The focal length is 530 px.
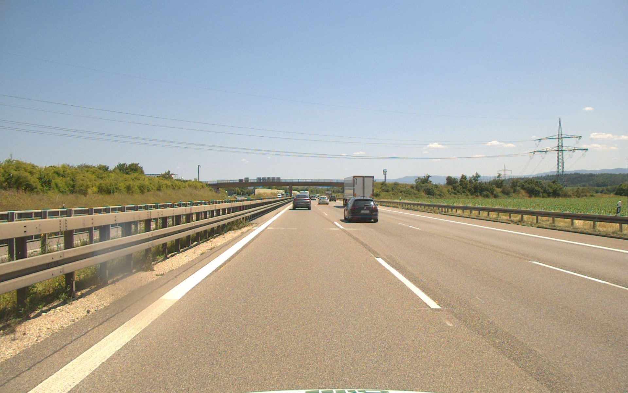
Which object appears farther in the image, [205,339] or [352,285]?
[352,285]

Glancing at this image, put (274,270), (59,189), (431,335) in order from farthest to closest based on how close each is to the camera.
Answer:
(59,189), (274,270), (431,335)

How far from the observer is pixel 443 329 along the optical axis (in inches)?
240

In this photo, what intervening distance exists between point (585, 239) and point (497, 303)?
1333 centimetres

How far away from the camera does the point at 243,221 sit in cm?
2612

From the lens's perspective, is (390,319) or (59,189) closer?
(390,319)

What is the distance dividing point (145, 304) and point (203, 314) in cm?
115

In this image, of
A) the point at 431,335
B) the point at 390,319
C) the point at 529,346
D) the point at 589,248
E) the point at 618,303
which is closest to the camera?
the point at 529,346

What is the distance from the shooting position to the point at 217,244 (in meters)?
16.4

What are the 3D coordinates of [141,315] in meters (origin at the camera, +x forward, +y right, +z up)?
(6.69, -2.25, -1.47)

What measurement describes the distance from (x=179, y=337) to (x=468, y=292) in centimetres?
475

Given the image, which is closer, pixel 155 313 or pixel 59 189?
pixel 155 313

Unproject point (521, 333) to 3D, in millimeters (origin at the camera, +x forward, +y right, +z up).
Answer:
(5919, 2271, -1494)

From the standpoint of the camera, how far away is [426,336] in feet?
18.9

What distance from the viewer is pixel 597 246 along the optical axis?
16551 mm

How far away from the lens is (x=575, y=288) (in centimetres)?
889

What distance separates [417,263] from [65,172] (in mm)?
73259

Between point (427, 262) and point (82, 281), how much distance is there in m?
7.21

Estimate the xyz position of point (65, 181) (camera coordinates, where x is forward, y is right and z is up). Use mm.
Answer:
(68211, -32706, 1429)

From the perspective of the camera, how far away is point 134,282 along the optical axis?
932 cm

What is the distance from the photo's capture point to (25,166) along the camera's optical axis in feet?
204

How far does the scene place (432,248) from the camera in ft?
51.0

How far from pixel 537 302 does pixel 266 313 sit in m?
3.99
